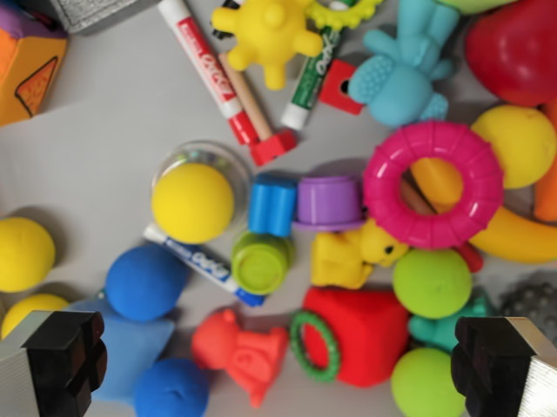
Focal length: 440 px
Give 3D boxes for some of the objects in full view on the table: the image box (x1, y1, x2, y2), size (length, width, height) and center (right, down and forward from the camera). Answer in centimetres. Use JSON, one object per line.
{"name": "purple cup", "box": [293, 176, 365, 231], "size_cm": [5.1, 3.8, 5.3], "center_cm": [3.8, -0.9, 34.8]}
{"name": "red rubber animal toy", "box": [191, 309, 288, 407], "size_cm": [7.9, 6.1, 4.9], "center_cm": [-3.4, 12.1, 39.6]}

